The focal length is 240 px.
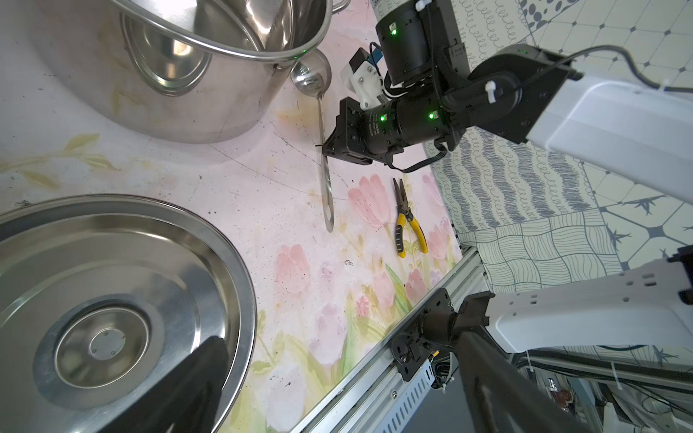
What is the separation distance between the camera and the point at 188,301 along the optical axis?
0.260 meters

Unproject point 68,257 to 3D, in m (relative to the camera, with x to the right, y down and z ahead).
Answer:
(-0.244, 0.039, 0.216)

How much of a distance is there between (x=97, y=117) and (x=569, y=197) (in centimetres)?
78.6

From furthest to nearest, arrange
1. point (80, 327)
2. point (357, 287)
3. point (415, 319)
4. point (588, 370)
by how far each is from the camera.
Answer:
1. point (588, 370)
2. point (415, 319)
3. point (357, 287)
4. point (80, 327)

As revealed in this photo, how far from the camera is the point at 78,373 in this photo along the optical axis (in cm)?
19.2

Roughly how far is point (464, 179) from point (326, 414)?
23.43 inches

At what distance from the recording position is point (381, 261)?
0.457 m

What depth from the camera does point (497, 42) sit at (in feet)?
1.769

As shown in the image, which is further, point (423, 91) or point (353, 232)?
point (353, 232)

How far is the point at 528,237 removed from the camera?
1.924ft

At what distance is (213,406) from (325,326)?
28.9 centimetres

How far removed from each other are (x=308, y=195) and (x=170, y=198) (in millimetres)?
183

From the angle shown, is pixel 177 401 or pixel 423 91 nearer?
pixel 177 401

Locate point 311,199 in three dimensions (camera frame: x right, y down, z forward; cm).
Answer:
(-5.0, -1.7, 39.6)

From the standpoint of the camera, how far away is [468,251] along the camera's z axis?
0.668 m

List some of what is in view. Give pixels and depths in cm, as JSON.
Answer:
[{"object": "pot wall", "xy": [187, 74], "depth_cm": 20.0}, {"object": "flat lid", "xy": [113, 300], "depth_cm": 22.4}]

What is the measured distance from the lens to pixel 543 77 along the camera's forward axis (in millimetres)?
189

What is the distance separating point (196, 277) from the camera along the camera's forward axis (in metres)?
0.272
